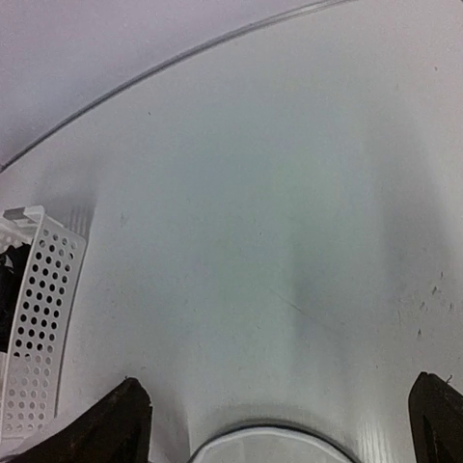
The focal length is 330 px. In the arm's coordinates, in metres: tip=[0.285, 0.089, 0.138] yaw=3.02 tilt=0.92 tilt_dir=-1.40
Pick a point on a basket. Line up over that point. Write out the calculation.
Basket: pixel (17, 380)
Where the gripper would land: (354, 379)
Error right in the image: about -0.345 m
Error up in the image: about -0.034 m
Image right, in the arm's axes = (cos(yaw), sin(yaw)) = (cos(3.02), sin(3.02)) = (-0.993, 0.121)
Image up, in the arm's axes = (-sin(yaw), cos(yaw)) = (-0.121, -0.993)
Move = error right * image right + error up * image up = -0.345 * (-0.993, 0.121) + (-0.034) * (-0.121, -0.993) = (0.347, -0.008) m
New position = tip + move = (0.285, 0.089) + (0.347, -0.008) = (0.632, 0.081) m
Length of the move = sqrt(0.347^2 + (-0.008)^2) = 0.347 m
Already lined up (within 0.02 m)? 0.347 >= 0.02, so no
